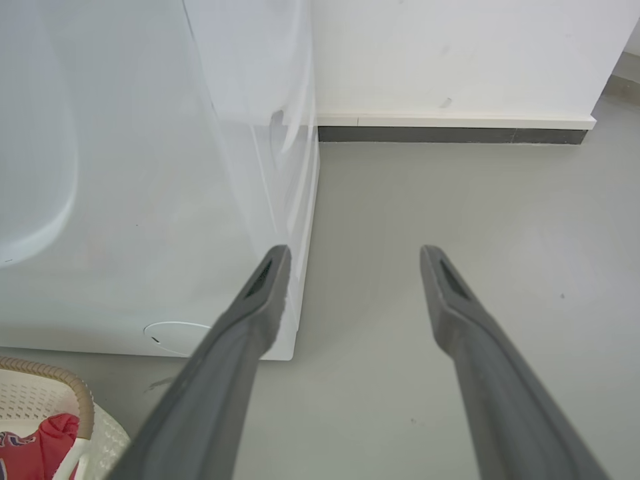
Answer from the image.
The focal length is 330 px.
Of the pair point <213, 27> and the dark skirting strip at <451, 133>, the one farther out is the dark skirting strip at <451, 133>.
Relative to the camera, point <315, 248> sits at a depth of 0.62 m.
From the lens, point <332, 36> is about 0.68 m away.
